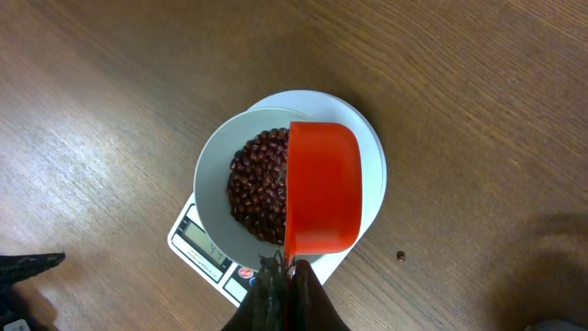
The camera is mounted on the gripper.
Query: How far from the point at (528,97) is the point at (33,131)?
[1] 53.9 centimetres
[2] 25.0 centimetres
[3] 36.7 centimetres
[4] 79.3 centimetres
Result: 1
Query: Answer this for the image: the point at (520,28) closer to the camera than the point at (113,69)?
[1] Yes
[2] No
Result: 1
Query: Depth reading at the point at (532,315)?
[1] 37.7 centimetres
[2] 25.4 centimetres
Result: 2
Query: Looking at this photo, what's the depth of the point at (33,131)?
[1] 73.7 centimetres
[2] 18.6 centimetres
[3] 37.0 centimetres
Result: 3
Query: Which lies at a shorter distance from the camera: the point at (152,174) or the point at (358,279)?
[1] the point at (152,174)
[2] the point at (358,279)
Result: 2
